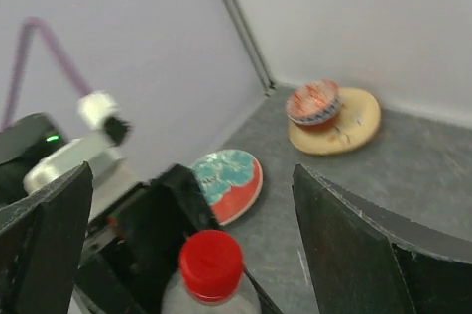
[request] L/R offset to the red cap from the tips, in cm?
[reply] right: 0.9
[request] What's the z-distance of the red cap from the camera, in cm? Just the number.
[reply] 19.5
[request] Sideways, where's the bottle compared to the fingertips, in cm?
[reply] right: 0.9
